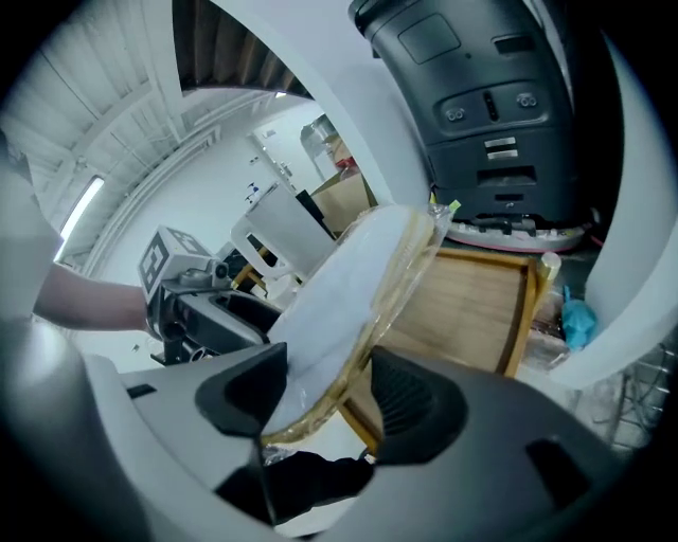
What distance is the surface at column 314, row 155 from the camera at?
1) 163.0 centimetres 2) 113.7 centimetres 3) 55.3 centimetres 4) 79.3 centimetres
1

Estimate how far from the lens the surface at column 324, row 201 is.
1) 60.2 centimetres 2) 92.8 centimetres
2

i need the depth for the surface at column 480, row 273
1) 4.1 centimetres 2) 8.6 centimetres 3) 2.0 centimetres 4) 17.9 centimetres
4

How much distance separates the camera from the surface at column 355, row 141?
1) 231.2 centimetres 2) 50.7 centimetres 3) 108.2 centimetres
2

